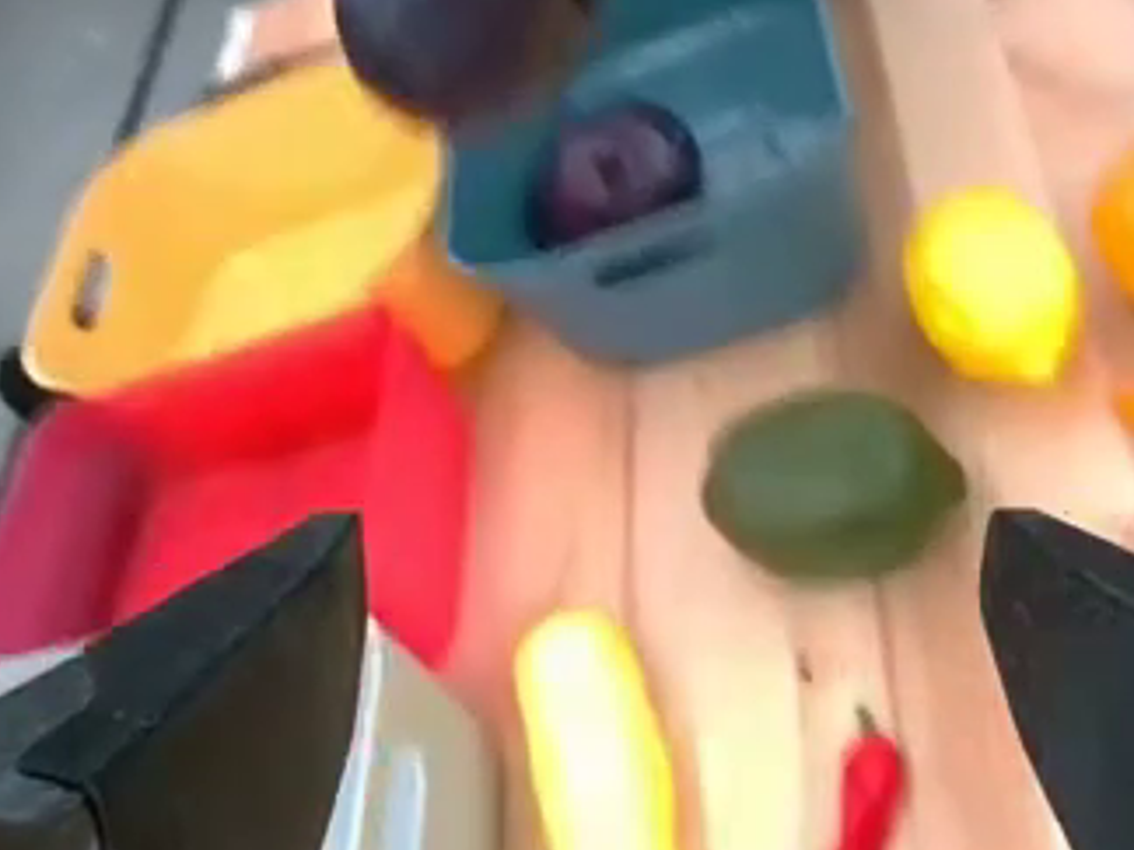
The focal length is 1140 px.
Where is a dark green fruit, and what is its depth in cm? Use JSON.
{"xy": [834, 484], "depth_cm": 31.9}
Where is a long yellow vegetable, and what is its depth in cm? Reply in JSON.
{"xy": [603, 781], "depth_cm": 30.5}
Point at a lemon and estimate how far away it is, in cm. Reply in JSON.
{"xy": [992, 274], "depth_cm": 33.3}
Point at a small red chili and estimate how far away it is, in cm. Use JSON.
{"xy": [876, 774], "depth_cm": 29.7}
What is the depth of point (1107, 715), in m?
0.086
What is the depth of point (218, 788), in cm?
7.4
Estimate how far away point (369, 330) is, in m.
0.420
